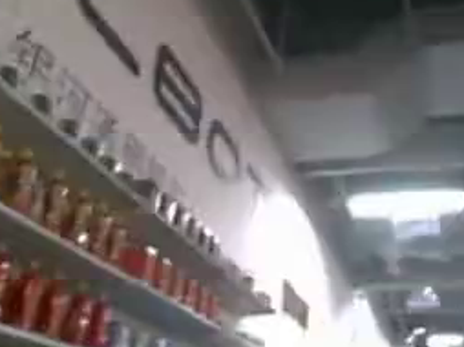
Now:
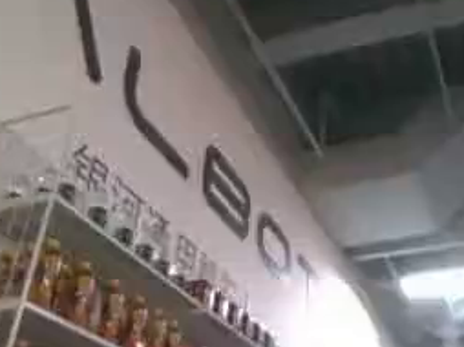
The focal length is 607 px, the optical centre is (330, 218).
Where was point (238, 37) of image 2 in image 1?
out of view
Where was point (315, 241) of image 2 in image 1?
[266, 153]
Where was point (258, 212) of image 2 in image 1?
[210, 118]
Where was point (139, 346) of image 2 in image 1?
[82, 239]
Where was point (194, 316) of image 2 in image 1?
[139, 216]
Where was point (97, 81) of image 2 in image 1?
out of view
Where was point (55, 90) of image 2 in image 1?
out of view
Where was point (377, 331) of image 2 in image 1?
[321, 247]
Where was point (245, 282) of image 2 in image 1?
[193, 187]
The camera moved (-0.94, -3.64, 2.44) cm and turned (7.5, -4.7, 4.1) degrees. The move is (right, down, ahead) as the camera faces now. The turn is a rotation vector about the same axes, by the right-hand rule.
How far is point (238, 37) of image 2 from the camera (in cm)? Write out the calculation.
In image 1: out of view, so can't triangulate
Depth ≈ 404.0 cm
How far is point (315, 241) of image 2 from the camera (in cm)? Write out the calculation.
In image 1: (266, 153)
Lens distortion: small
Corrected for the turn = (266, 153) rotated by (-7.5, 4.7, -4.1) degrees = (315, 236)
Parallax in y = 236 − 241 = -5 px, too small to triangulate
Depth ≈ 507.7 cm
